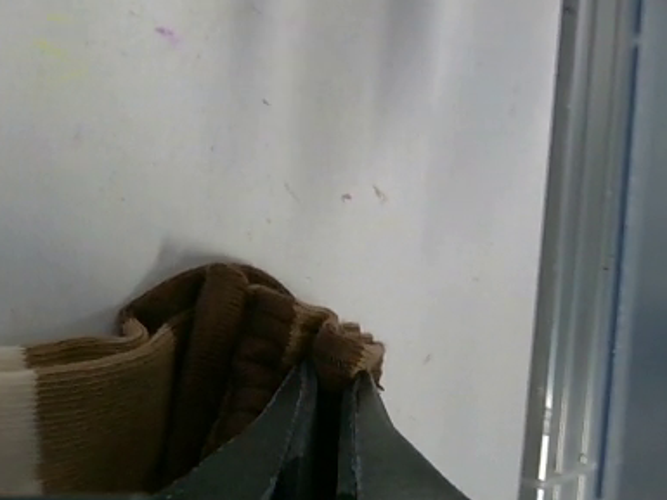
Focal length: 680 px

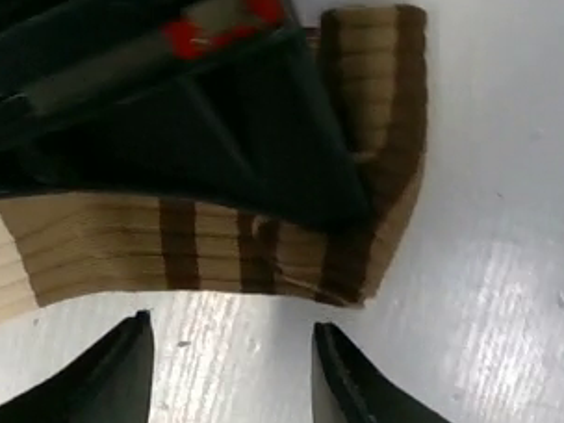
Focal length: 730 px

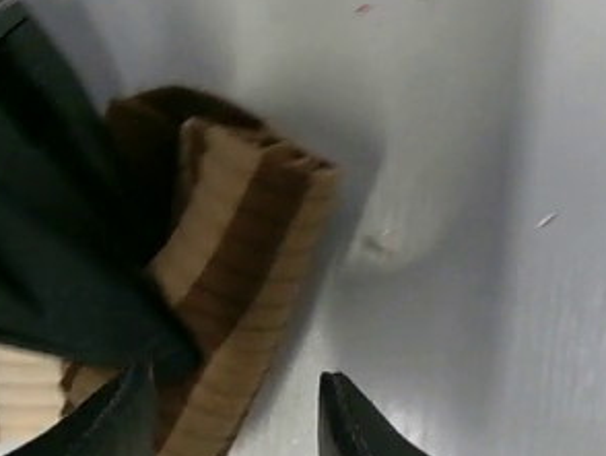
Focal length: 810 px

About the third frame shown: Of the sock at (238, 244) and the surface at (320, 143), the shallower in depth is the sock at (238, 244).
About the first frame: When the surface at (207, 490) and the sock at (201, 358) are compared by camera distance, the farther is the sock at (201, 358).
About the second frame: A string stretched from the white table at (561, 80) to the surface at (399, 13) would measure 5.1 cm.
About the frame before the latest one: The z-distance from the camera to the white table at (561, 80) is 21.4 cm.
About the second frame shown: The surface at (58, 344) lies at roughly 23.8 cm from the camera.
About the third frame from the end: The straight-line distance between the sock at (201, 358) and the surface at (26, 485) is 3.9 cm.
